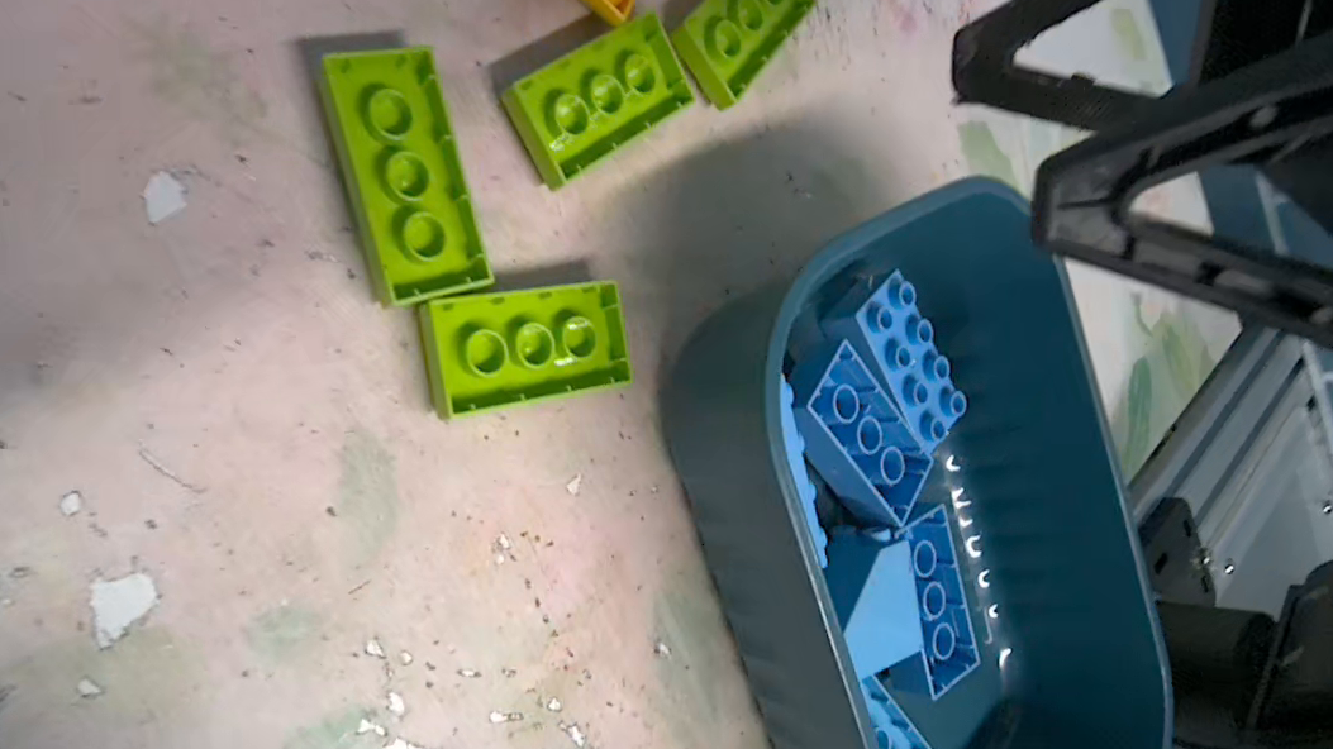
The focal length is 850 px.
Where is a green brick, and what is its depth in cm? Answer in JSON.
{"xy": [388, 118], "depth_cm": 23.9}
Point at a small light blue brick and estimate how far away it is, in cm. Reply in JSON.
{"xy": [869, 461], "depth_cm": 31.1}
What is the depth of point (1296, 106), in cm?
12.7
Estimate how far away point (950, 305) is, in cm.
34.0
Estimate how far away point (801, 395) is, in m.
0.298
